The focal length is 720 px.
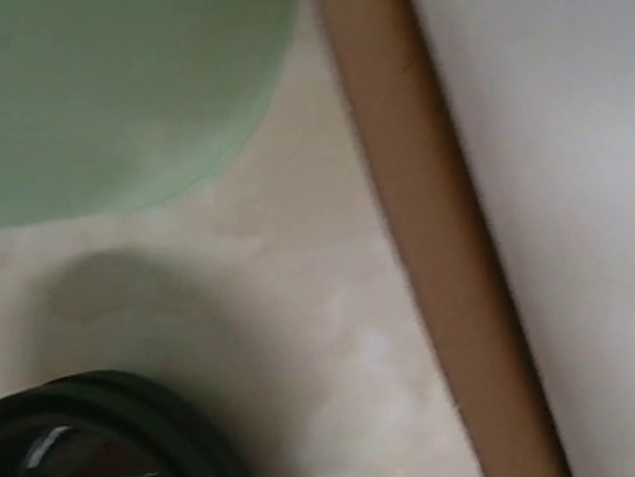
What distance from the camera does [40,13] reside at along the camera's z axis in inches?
3.73

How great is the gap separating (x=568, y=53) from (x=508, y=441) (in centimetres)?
7.0

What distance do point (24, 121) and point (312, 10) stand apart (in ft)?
0.233

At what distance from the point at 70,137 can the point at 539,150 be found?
0.083m

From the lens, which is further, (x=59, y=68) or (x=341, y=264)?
(x=341, y=264)

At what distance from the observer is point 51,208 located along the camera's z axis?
5.21 inches

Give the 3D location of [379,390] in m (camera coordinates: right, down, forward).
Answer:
(0.014, 0.034, 0.158)

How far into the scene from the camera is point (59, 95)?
0.105m

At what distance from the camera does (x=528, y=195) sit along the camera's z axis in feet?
0.455

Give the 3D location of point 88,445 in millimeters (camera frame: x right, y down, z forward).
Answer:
(-56, 50, 169)

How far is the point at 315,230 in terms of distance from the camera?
0.159m

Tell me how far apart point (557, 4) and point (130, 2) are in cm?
7.4

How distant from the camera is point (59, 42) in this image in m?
0.100

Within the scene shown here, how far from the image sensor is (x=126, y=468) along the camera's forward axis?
167 mm

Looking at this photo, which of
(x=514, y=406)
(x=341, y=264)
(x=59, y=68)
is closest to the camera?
(x=59, y=68)

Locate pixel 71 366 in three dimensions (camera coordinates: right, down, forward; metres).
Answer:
(-0.069, 0.036, 0.196)

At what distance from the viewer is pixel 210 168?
0.162 metres

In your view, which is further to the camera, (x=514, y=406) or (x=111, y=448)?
(x=111, y=448)

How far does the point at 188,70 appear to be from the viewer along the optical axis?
0.422ft

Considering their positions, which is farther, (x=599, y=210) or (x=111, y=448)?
(x=111, y=448)

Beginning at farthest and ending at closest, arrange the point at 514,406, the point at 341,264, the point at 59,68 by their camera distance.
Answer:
1. the point at 341,264
2. the point at 514,406
3. the point at 59,68

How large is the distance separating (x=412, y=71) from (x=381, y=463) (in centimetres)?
8.5

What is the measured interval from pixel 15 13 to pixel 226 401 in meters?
0.109
